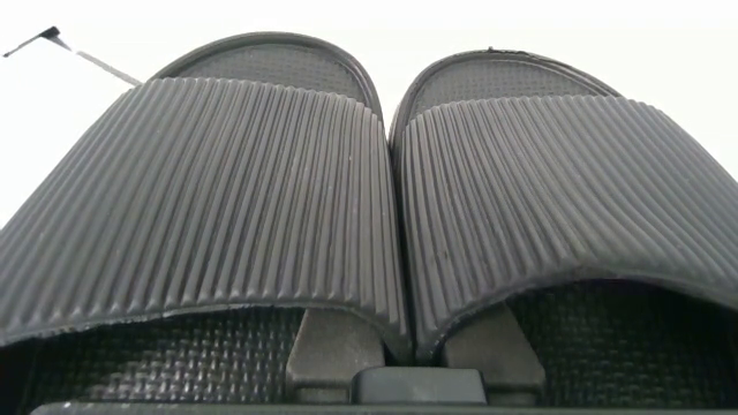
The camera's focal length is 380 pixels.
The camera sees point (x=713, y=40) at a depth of 303 mm.
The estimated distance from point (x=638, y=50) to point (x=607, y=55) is 27 mm.
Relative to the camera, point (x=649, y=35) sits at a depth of 321 mm.
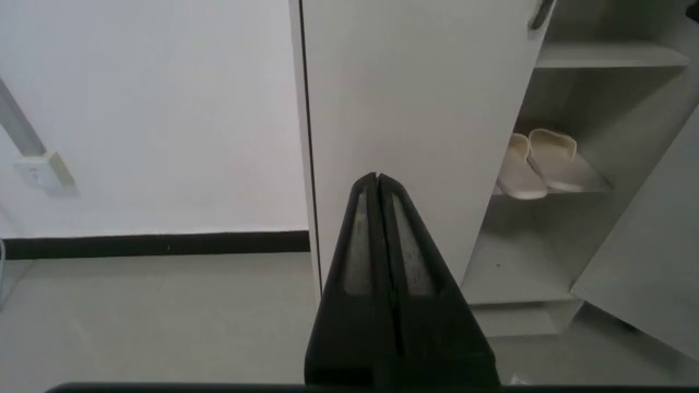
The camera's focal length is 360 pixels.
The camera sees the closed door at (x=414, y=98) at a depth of 371 mm.
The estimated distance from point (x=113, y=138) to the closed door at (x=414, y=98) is 588 mm.
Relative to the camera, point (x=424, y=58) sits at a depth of 345 mm.
